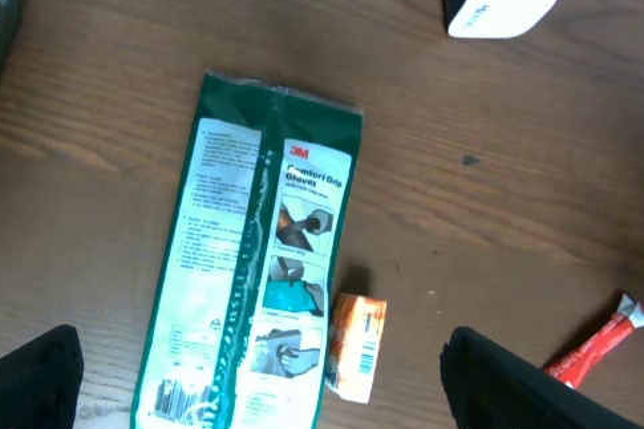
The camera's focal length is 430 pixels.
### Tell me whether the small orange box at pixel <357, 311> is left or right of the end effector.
Looks like right.

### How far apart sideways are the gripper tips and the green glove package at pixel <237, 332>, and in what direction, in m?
0.016 metres to the left, roughly.

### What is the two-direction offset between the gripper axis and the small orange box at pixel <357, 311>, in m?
Move the gripper 0.074 metres to the right and 0.146 metres down.

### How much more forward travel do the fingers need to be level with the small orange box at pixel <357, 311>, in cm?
Approximately 18.2 centimetres.

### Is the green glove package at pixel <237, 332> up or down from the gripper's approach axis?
The gripper should go down.

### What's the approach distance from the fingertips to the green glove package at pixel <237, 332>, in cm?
16.8 centimetres.

